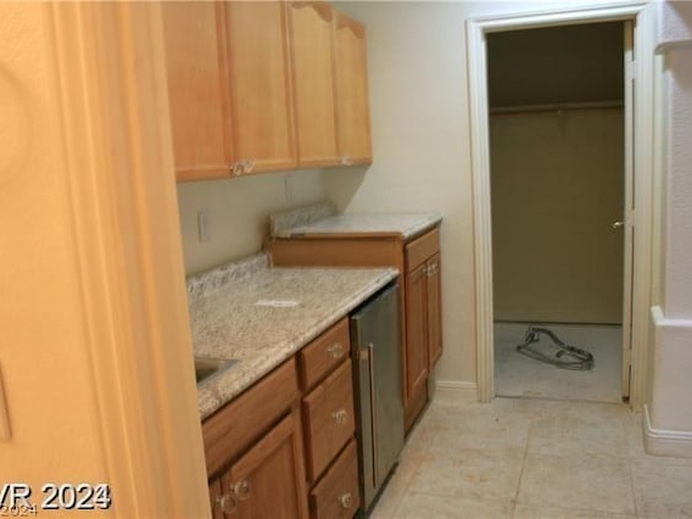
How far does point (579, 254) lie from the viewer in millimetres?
4911

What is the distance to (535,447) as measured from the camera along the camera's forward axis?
3.09 metres

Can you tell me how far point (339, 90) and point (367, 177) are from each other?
672 millimetres

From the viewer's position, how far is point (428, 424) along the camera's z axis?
341cm

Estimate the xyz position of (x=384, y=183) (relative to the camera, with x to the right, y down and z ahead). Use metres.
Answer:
(0.21, -0.42, 3.66)

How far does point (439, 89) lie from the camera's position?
3468mm

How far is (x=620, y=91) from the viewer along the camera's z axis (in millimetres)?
4573

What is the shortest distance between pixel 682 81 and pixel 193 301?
6.87ft

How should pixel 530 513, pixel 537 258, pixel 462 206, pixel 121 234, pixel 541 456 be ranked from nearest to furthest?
pixel 121 234
pixel 530 513
pixel 541 456
pixel 462 206
pixel 537 258

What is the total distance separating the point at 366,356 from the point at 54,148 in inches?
69.8

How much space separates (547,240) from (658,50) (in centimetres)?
236

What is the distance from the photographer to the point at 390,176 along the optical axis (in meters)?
3.64

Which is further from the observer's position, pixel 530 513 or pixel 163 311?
pixel 530 513

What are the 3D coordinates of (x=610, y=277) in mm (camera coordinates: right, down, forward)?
(1922, 128, 4850)

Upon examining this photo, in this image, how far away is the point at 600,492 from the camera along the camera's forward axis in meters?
2.66

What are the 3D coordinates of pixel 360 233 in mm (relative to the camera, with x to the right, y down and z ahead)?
(61, -114, 2925)

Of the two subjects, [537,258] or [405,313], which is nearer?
[405,313]

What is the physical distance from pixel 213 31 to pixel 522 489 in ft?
6.86

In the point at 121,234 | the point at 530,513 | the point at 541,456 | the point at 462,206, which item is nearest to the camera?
the point at 121,234

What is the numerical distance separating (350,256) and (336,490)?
1.09 meters

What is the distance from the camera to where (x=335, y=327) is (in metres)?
2.17

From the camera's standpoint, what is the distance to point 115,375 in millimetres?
768

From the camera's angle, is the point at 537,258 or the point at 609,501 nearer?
the point at 609,501
